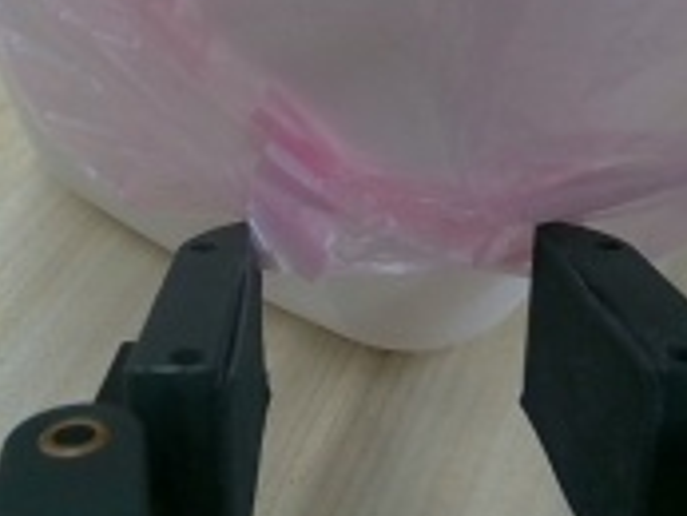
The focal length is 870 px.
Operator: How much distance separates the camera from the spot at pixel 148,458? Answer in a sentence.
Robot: The estimated depth of the spot at pixel 148,458 from the camera is 74 mm.
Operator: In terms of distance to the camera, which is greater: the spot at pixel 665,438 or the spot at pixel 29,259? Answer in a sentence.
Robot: In this photo, of the spot at pixel 665,438 and the spot at pixel 29,259, the more distant one is the spot at pixel 29,259.
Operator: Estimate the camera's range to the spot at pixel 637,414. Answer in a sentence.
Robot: The distance from the camera to the spot at pixel 637,414 is 76 mm.
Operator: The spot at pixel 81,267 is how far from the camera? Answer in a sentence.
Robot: From the lens, the spot at pixel 81,267 is about 160 mm away.
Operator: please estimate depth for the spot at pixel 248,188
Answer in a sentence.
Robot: From the viewpoint of this photo, the spot at pixel 248,188 is 111 mm away.
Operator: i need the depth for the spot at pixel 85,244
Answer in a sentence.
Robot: In this image, the depth of the spot at pixel 85,244 is roughly 162 mm.
